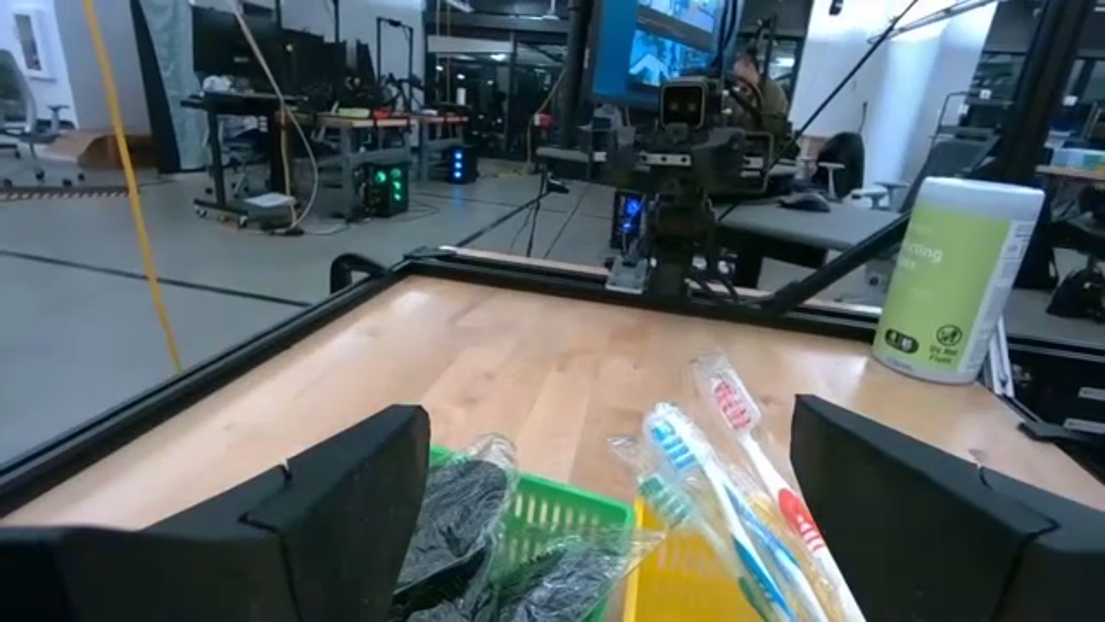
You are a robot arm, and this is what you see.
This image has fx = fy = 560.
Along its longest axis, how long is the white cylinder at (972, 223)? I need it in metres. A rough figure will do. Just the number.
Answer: 0.21
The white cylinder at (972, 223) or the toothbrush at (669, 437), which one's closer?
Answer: toothbrush
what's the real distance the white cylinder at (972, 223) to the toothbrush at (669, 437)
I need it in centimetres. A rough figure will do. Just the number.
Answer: 47
